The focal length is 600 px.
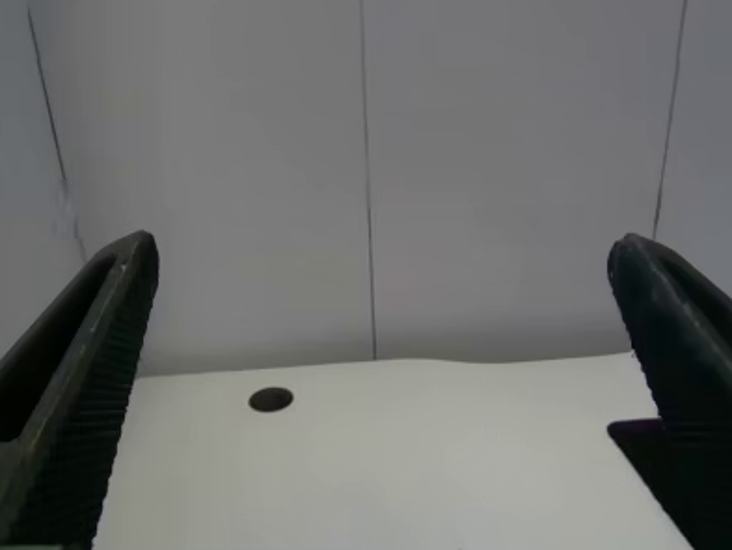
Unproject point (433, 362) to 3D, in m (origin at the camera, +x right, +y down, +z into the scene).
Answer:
(0.095, 0.126, 0.871)

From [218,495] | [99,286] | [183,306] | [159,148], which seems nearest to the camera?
[99,286]

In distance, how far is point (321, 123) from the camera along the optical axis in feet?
2.567

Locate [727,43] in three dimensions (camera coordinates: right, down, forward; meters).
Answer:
(0.469, -0.300, 0.799)

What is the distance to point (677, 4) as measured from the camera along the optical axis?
0.775 m

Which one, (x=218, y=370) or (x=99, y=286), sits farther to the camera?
(x=218, y=370)

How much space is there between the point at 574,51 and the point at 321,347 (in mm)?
530

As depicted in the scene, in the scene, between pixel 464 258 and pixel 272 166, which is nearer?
pixel 272 166

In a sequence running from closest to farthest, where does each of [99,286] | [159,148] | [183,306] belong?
[99,286] < [159,148] < [183,306]

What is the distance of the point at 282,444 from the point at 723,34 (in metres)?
0.763

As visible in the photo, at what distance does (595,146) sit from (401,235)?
287 mm

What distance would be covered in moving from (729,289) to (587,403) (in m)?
0.342

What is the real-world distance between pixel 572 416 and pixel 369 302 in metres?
0.311

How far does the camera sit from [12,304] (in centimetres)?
55.9

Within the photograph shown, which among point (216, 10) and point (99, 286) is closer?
point (99, 286)

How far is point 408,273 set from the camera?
2.845 feet

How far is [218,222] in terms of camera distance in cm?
81.3

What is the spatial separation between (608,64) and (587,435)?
469mm

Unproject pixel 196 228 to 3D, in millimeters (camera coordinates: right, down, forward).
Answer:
(-232, -63, 813)

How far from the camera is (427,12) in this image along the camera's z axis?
0.748 m

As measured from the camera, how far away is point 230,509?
0.603 meters

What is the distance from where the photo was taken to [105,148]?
0.760 m

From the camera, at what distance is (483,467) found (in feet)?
2.151
